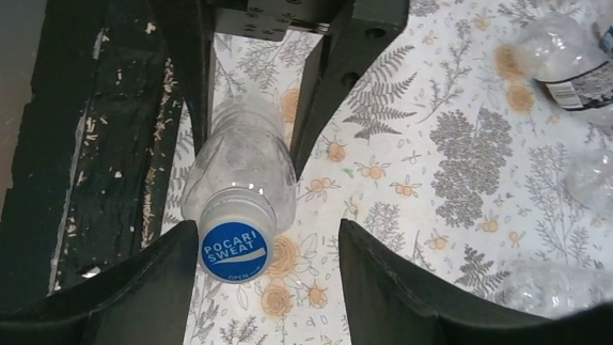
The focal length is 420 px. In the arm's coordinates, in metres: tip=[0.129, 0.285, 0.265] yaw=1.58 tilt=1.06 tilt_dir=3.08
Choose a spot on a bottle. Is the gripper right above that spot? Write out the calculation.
Bottle: at (239, 198)
Spot straight below the gripper: (267, 229)
Error right in the picture ≈ -0.010 m
Error up in the picture ≈ 0.012 m
Picture right, in the arm's axes = (cos(yaw), sin(yaw)) = (cos(1.58), sin(1.58)) = (-0.009, 1.000)
Picture up, in the arm's axes = (-sin(yaw), cos(yaw)) = (-1.000, -0.009)
Move = error right · picture right + error up · picture up = -0.010 · (-0.009, 1.000) + 0.012 · (-1.000, -0.009) = (-0.012, -0.010) m
Target = tip + move = (0.129, 0.285) + (-0.012, -0.010) = (0.117, 0.275) m
Length of the move = √((-0.012)² + (-0.010)²) = 0.016 m
Lined up (within 0.02 m)? 0.016 < 0.02, so yes
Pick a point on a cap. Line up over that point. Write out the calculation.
Cap: at (236, 226)
Spot straight below the gripper: (267, 229)
Error right in the picture ≈ -0.011 m
Error up in the picture ≈ 0.000 m
Picture right, in the arm's axes = (cos(yaw), sin(yaw)) = (cos(1.58), sin(1.58)) = (-0.009, 1.000)
Picture up, in the arm's axes = (-sin(yaw), cos(yaw)) = (-1.000, -0.009)
Move = error right · picture right + error up · picture up = -0.011 · (-0.009, 1.000) + 0.000 · (-1.000, -0.009) = (0.000, -0.011) m
Target = tip + move = (0.129, 0.285) + (0.000, -0.011) = (0.129, 0.274) m
Length of the move = √(0.000² + (-0.011)²) = 0.011 m
Lined up to begin with (within 0.02 m)? 0.011 < 0.02, so yes
